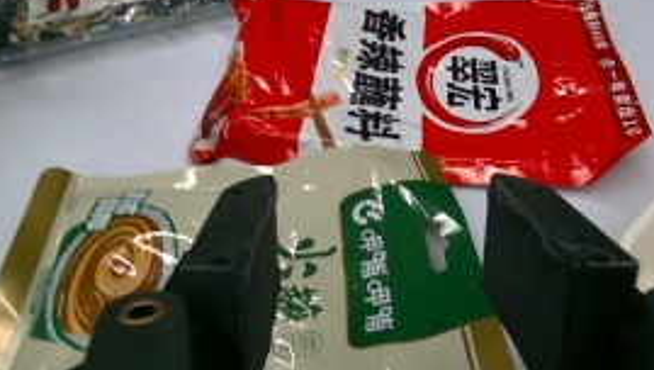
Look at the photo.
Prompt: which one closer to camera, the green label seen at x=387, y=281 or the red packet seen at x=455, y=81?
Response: the green label

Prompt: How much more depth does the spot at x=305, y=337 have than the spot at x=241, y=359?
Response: 4.1 in

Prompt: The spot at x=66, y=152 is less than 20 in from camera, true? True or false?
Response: true

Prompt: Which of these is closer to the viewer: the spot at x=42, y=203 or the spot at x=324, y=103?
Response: the spot at x=42, y=203

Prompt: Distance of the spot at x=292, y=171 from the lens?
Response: 9.6 in

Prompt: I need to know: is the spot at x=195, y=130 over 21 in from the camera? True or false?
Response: false

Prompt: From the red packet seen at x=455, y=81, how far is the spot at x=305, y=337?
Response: 6.6 in

